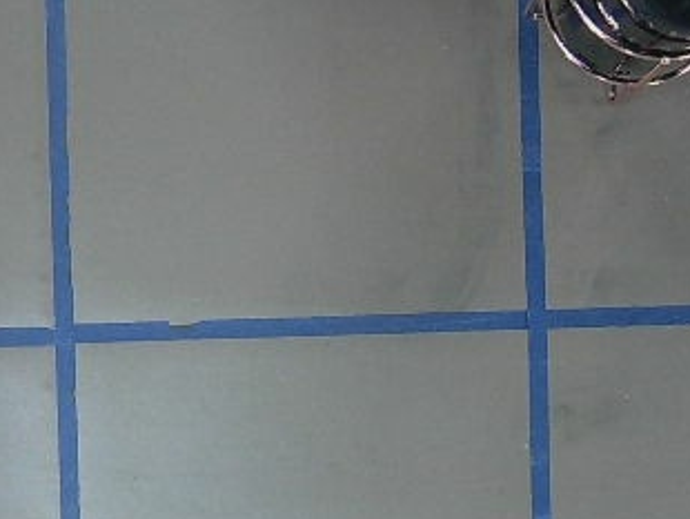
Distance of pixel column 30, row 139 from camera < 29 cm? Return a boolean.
false
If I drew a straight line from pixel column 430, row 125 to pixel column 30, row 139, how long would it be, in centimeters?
20.8 cm
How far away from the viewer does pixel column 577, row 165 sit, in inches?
20.9 in
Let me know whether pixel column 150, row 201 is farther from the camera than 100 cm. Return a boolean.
false
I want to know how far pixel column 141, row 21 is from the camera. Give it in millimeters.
547 mm
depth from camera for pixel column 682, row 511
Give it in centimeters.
52.2 cm
